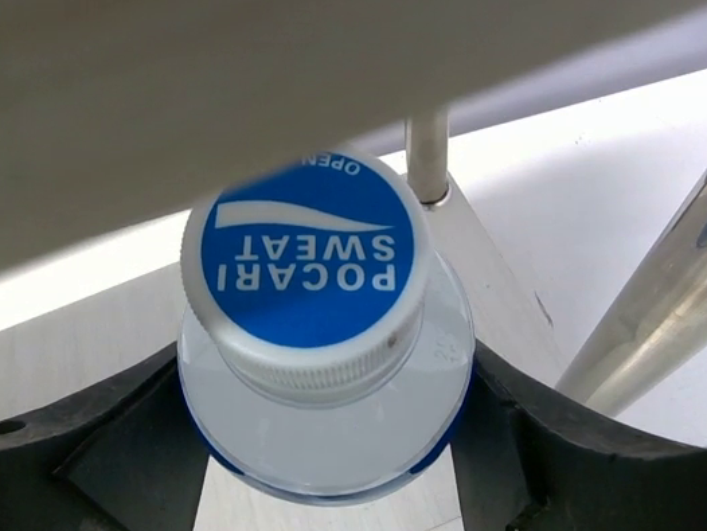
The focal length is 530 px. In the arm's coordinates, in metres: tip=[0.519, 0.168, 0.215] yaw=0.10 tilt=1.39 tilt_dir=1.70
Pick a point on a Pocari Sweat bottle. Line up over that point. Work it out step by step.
Pocari Sweat bottle: at (304, 273)
Spot straight below the gripper: (329, 321)
Gap right in the image ≈ 0.009 m, ignoring height (the point only appears left of the landing spot because of the viewpoint)
Gap up in the image ≈ -0.020 m, ignoring height (the point only appears above the landing spot because of the viewpoint)
Image right, in the arm's axes = (cos(yaw), sin(yaw)) = (cos(0.10), sin(0.10)) = (0.995, 0.100)
Image up, in the arm's axes = (-sin(yaw), cos(yaw)) = (-0.100, 0.995)
Move = gap right × image right + gap up × image up = 0.009 × (0.995, 0.100) + (-0.020) × (-0.100, 0.995) = (0.011, -0.019) m
Goal = tip + move = (0.519, 0.168) + (0.011, -0.019) = (0.530, 0.149) m
Distance to move = √(0.011² + (-0.019)²) = 0.022 m
Lined up before the move (within 0.02 m)? 0.022 ≥ 0.02, so no
